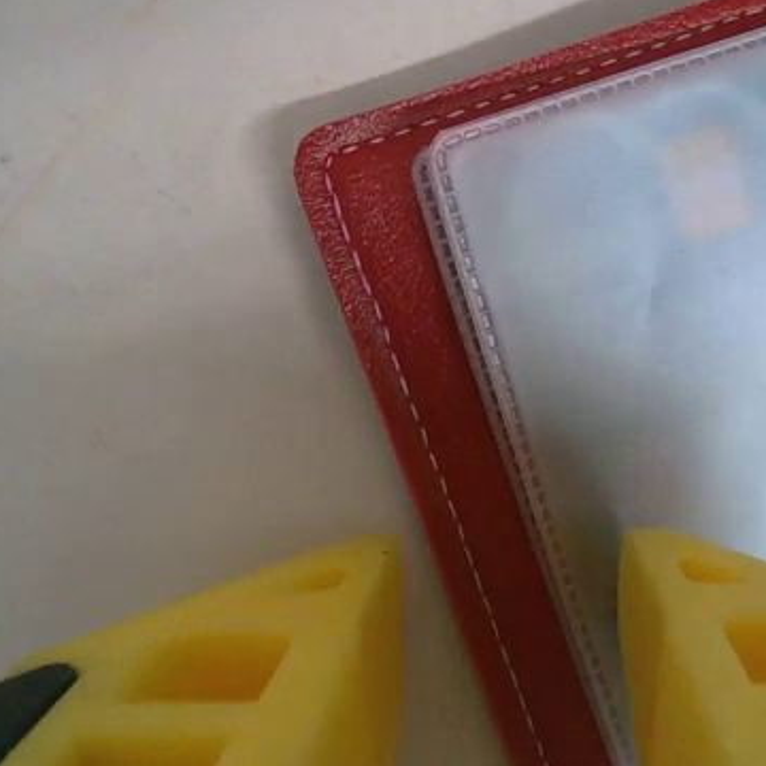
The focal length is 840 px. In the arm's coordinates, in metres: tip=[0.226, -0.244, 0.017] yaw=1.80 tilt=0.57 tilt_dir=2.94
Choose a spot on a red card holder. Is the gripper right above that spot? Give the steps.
Red card holder: at (354, 167)
Spot straight below the gripper: (508, 566)
Gap right in the image: about -0.017 m
Gap up in the image: about 0.045 m
Image right, in the arm's axes = (cos(yaw), sin(yaw)) = (cos(1.80), sin(1.80)) = (-0.227, 0.974)
Image up, in the arm's axes = (-sin(yaw), cos(yaw)) = (-0.974, -0.227)
Move = gap right * image right + gap up * image up = -0.017 * (-0.227, 0.974) + 0.045 * (-0.974, -0.227) = (-0.040, -0.027) m
New position = tip + move = (0.226, -0.244) + (-0.040, -0.027) = (0.186, -0.271) m
Distance to move = sqrt((-0.040)^2 + (-0.027)^2) = 0.048 m
Lined up (within 0.02 m)? 0.048 >= 0.02, so no
